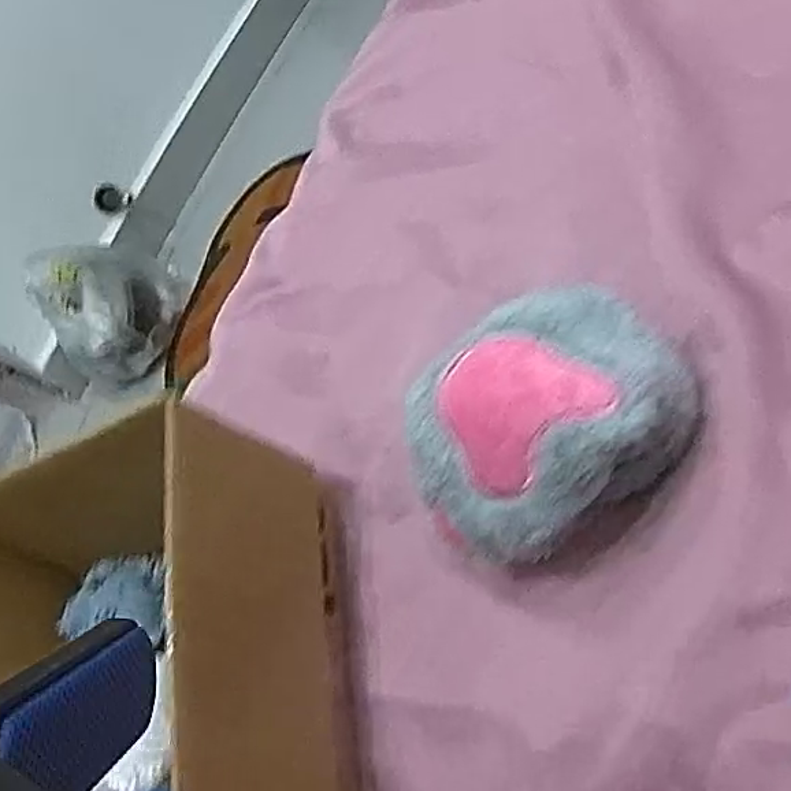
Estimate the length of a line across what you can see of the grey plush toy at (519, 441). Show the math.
True size ≈ 8.7 cm
Edge pixels: (435, 510), (653, 332)
Size in pixels = √((653 − 435)² + (510 − 332)²) = 281 px
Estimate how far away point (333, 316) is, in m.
0.449
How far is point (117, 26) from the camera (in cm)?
132.5
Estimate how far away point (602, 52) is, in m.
0.421
